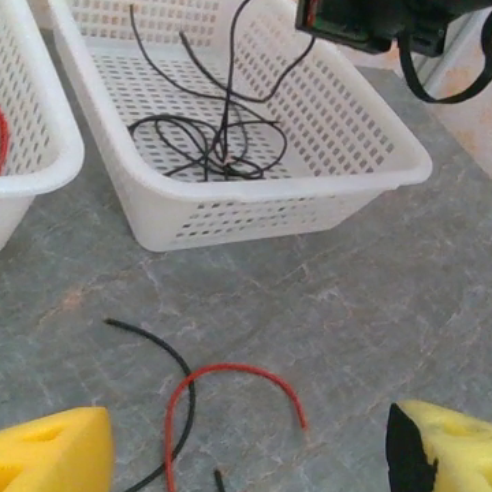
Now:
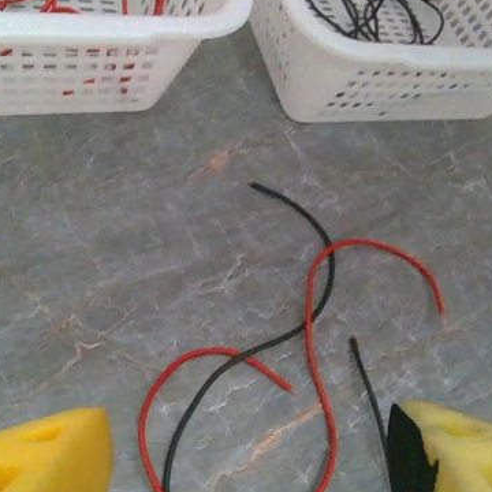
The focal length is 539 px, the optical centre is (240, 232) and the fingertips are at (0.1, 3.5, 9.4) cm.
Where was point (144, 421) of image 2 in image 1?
out of view
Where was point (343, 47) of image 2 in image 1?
[177, 190]
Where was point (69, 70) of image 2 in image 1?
out of view
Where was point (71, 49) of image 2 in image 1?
out of view
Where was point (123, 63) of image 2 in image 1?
out of view
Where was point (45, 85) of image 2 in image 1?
out of view
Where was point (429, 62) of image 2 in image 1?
[259, 195]
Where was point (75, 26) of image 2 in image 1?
out of view
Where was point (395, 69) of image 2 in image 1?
[232, 201]
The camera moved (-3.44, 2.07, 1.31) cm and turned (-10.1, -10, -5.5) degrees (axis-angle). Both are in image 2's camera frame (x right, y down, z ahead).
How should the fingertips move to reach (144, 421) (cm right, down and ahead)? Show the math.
Same point in image 1: out of view, so can't triangulate
Depth ≈ 26.1 cm
Right of the camera = (x − centre x) × depth ÷ focal length = (144 − 240) × 26.1 ÷ 539 = -4.6 cm
Down from the camera = (y − centre y) × depth ÷ focal length = (421 − 232) × 26.1 ÷ 539 = 9.2 cm
Offset = (right, down, depth) − fingertips = (-4.6, 9.2, 26.1) − (0.1, 3.5, 9.4) = (-4.7, 5.7, 16.7) cm
Between the fingers? no
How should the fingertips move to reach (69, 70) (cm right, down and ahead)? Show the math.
Same point in image 1: out of view, so can't triangulate
Depth ≈ 28.6 cm
Right of the camera = (x − centre x) × depth ÷ focal length = (69 − 240) × 28.6 ÷ 539 = -9.1 cm
Down from the camera = (y − centre y) × depth ÷ focal length = (70 − 232) × 28.6 ÷ 539 = -8.6 cm
Offset = (right, down, depth) − fingertips = (-9.1, -8.6, 28.6) − (0.1, 3.5, 9.4) = (-9.2, -12.1, 19.2) cm
Between the fingers? no
